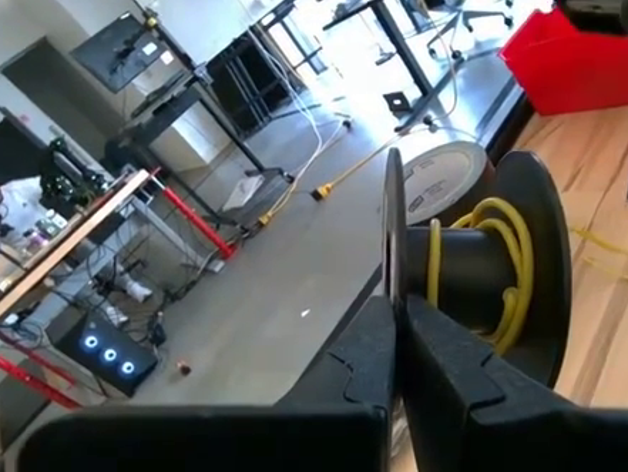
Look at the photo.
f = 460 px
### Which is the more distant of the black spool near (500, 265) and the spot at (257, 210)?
spot at (257, 210)

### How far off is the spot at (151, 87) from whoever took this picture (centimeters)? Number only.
322.9

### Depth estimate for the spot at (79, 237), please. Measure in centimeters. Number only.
259.4

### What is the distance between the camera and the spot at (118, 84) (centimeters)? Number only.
299.6

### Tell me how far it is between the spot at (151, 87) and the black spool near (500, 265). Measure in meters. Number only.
3.470

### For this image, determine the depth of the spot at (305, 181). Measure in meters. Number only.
3.369

